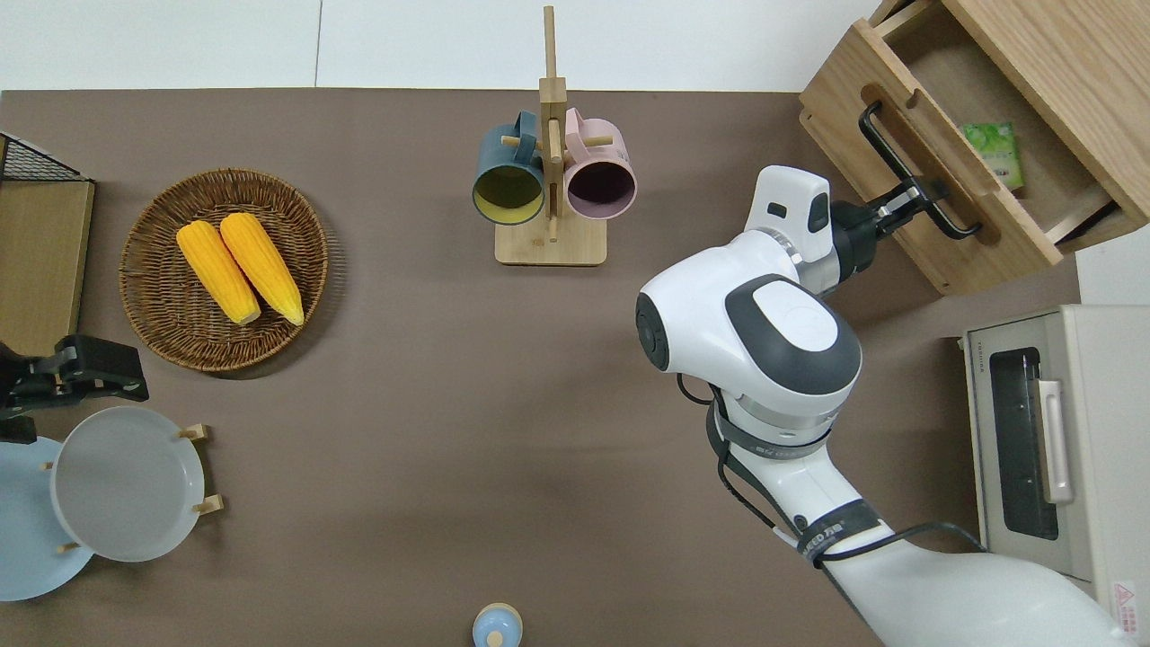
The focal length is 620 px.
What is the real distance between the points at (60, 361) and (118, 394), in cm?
6.8
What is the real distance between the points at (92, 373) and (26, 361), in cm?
3.7
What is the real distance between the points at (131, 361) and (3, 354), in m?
0.08
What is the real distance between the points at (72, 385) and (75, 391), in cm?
0.9
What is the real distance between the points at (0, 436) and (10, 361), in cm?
11.9
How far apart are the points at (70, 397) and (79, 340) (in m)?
0.05
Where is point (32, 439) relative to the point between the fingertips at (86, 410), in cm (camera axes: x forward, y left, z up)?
-1.0, 3.6, -2.3
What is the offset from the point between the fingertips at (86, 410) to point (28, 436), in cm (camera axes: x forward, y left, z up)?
-1.3, 3.7, -1.9
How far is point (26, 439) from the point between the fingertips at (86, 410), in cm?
4.4
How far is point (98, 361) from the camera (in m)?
0.44
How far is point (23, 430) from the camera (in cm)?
50.2
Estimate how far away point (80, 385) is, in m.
0.46
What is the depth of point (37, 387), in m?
0.43
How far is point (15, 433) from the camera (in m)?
0.49
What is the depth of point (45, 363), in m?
0.43
